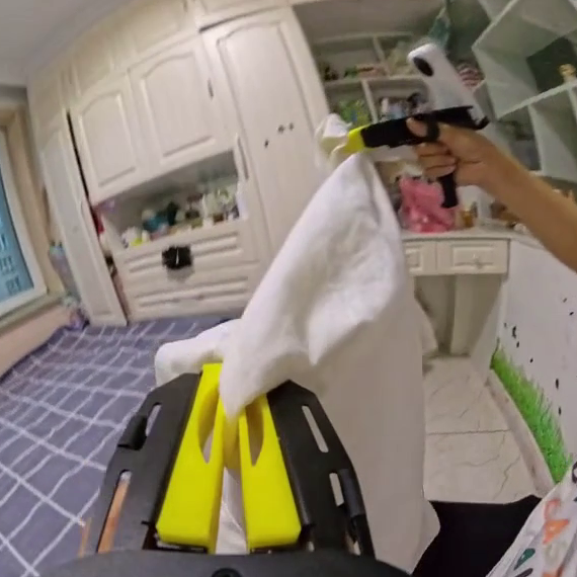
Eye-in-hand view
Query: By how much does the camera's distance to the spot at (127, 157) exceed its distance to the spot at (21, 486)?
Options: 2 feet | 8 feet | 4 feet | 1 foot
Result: 4 feet
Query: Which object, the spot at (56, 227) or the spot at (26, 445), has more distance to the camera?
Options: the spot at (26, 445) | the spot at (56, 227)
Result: the spot at (56, 227)
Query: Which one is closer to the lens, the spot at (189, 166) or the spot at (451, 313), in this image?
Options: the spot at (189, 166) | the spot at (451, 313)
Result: the spot at (189, 166)
